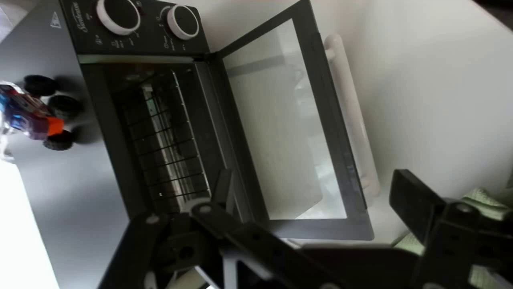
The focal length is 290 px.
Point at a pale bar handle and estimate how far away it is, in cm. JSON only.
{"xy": [352, 112], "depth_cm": 35.0}
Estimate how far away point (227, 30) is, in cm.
45.5
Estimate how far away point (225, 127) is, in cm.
44.5
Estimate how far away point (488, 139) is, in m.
0.323
